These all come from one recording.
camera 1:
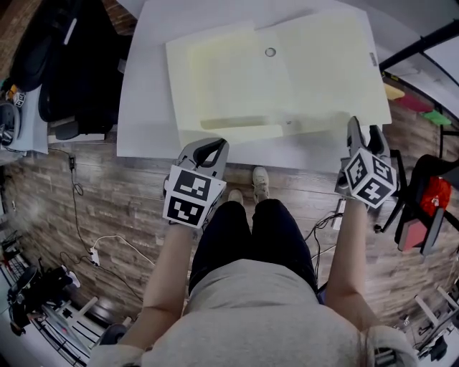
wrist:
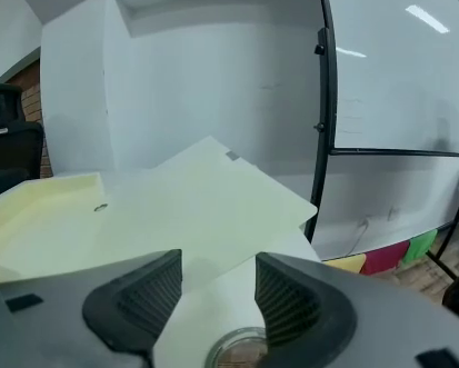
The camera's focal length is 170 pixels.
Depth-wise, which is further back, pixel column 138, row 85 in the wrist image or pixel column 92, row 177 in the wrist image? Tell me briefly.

Farther: pixel column 138, row 85 in the wrist image

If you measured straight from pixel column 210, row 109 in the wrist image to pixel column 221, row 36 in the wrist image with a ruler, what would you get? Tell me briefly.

~30.9 centimetres

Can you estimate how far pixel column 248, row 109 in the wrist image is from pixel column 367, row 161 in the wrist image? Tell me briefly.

Around 64.9 centimetres.

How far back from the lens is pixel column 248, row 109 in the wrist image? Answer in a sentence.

Its depth is about 62.9 centimetres.

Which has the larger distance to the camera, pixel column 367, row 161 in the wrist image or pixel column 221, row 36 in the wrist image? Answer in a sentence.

That would be pixel column 367, row 161 in the wrist image.

